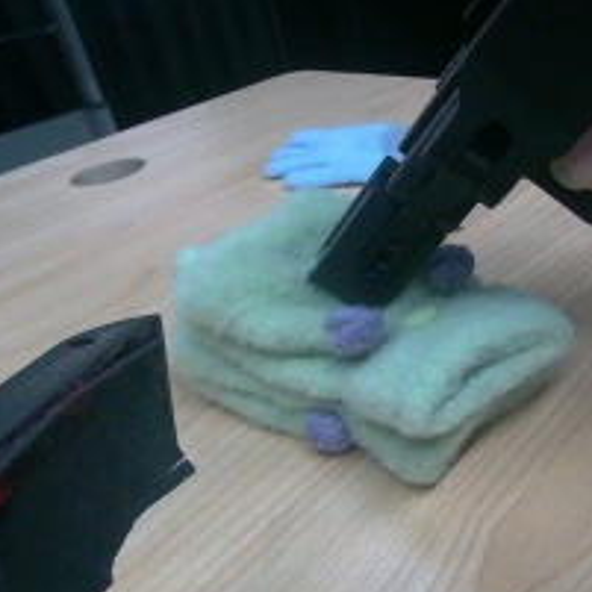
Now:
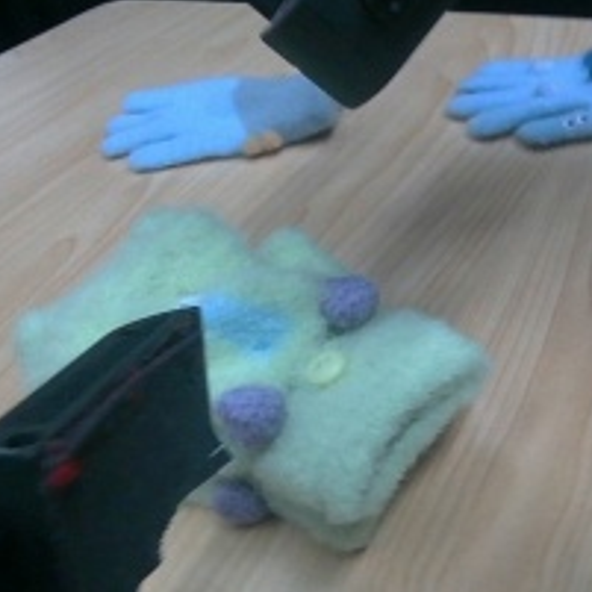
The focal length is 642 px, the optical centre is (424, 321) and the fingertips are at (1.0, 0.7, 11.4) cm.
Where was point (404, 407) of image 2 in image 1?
[483, 343]
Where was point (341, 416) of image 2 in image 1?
[425, 345]
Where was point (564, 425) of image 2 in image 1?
out of view
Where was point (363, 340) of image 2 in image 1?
[457, 298]
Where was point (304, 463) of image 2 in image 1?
[387, 380]
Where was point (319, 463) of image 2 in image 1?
[399, 379]
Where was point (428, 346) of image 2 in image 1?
[513, 304]
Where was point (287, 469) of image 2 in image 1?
[371, 386]
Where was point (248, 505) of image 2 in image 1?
[334, 433]
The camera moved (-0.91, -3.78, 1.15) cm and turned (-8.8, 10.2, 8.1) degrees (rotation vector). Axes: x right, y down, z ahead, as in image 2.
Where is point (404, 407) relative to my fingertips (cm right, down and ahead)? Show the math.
In image 1: (483, 343)
Lens distortion: small
Corrected for the turn = (483, 343) rotated by (8.8, -10.2, -8.1) degrees = (364, 244)
Disparity in y = 244 - 407 = -163 px
Pixels from centre = 244 - 321 = -77 px
Depth = (focal length × move down - pixels from centre × move ahead) / disparity = (642 × (-3.78) - (-77) × 1.15) / (-163) = (-2426.76 - (-88.55)) / (-163) = -2338.21 / (-163) = 14.3 cm
Right of the camera = (x - centre x) × depth / focal length = (404 - 424) × 14.3 / 642 = -0.4 cm
Down from the camera = (y - centre y) × depth / focal length = (407 - 321) × 14.3 / 642 = 1.9 cm
Offset = (right, down, depth) - fingertips = (-0.4, 1.9, 14.3) - (1.0, 0.7, 11.4) = (-1.4, 1.2, 2.9) cm
Would the fingertips close on that exact spot? no
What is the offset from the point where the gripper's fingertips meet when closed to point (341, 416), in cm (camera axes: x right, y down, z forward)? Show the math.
In image 1: (425, 345)
Lens distortion: small
Corrected for the turn = (425, 345) rotated by (8.8, -10.2, -8.1) degrees = (306, 254)
Disparity in y = 254 - 416 = -162 px
Pixels from centre = 254 - 321 = -67 px
Depth = (focal length × move down - pixels from centre × move ahead) / disparity = (642 × (-3.78) - (-67) × 1.15) / (-162) = (-2426.76 - (-77.05)) / (-162) = -2349.71 / (-162) = 14.5 cm
Right of the camera = (x - centre x) × depth / focal length = (341 - 424) × 14.5 / 642 = -1.9 cm
Down from the camera = (y - centre y) × depth / focal length = (416 - 321) × 14.5 / 642 = 2.1 cm
Offset = (right, down, depth) - fingertips = (-1.9, 2.1, 14.5) - (1.0, 0.7, 11.4) = (-2.9, 1.4, 3.1) cm
Would the fingertips close on that exact spot? no
